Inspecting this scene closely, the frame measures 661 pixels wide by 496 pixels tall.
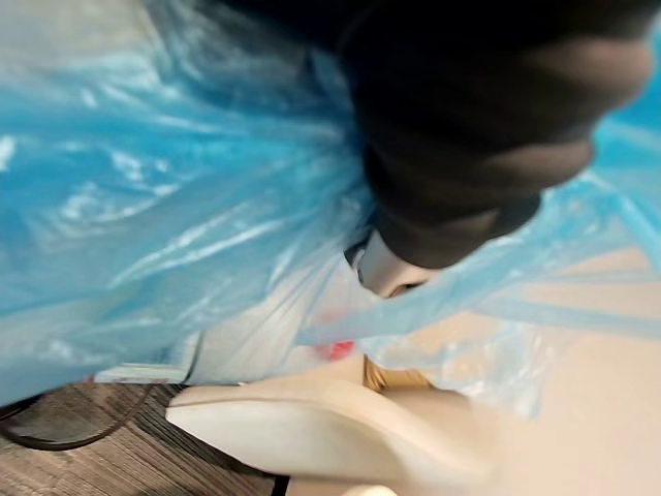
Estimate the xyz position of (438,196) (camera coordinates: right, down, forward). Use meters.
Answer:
(0.023, -0.014, 0.073)

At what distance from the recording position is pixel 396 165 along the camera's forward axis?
0.07 meters

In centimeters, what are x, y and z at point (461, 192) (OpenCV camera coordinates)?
(2.7, -1.4, 6.9)

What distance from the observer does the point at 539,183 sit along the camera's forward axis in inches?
2.54

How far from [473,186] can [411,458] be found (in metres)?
0.64

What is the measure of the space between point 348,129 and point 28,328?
112 millimetres

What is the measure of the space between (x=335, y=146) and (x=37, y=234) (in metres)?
0.08

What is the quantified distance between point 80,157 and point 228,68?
47 mm

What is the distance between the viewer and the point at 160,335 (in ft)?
0.36

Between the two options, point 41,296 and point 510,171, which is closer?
point 510,171

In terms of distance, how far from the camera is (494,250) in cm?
14.3

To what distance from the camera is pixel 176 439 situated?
763 mm

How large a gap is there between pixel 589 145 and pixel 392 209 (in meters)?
0.04

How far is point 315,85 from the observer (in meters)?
0.07

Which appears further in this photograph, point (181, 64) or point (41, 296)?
point (41, 296)

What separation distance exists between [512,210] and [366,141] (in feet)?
0.13

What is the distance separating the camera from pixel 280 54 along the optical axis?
0.208ft

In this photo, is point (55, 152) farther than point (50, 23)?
Yes

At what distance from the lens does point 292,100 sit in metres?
0.07

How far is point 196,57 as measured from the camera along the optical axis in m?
0.06

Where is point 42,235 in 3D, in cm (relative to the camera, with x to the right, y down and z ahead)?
(-8.1, -0.6, 8.4)
